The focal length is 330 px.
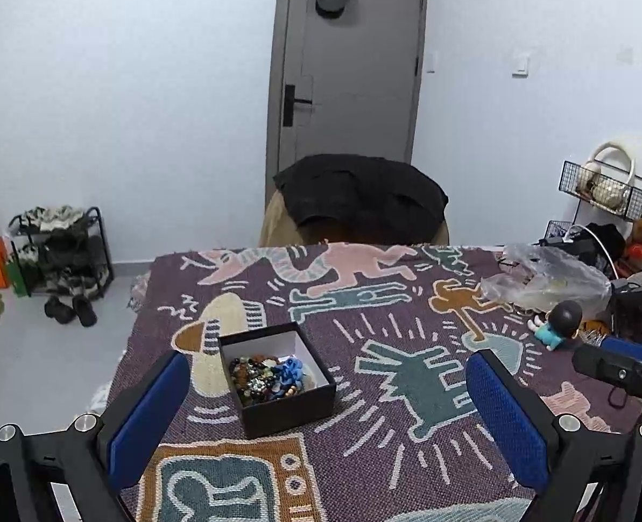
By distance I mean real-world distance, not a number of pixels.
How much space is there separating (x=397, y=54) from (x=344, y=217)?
1380 mm

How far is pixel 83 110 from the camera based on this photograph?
52.90 inches

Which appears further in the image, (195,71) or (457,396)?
(195,71)

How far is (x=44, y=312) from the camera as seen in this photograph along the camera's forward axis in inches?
54.55

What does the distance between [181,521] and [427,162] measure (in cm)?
189.6

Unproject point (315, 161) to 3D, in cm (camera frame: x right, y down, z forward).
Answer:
(-1.6, -27.9, 90.4)

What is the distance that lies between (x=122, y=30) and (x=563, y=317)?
210.6 cm

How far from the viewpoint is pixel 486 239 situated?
1.335 meters

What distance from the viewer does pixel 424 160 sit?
179.2 cm

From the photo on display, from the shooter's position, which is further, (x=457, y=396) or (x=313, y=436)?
(x=457, y=396)

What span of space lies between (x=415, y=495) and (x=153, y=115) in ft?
6.156

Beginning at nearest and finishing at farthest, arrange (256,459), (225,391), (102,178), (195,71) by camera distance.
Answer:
(256,459), (225,391), (195,71), (102,178)

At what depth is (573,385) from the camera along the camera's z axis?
37.6 cm

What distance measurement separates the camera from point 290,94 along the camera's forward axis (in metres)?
1.617

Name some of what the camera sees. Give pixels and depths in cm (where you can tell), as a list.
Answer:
- crumpled clear plastic bag (549, 281)
- tabletop (431, 462): 29.6 cm
- black box (286, 381): 33.5 cm

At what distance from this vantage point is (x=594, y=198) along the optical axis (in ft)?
2.225

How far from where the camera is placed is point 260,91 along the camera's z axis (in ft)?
5.190

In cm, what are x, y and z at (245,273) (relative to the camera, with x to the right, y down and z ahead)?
(-14.4, 2.4, 62.3)
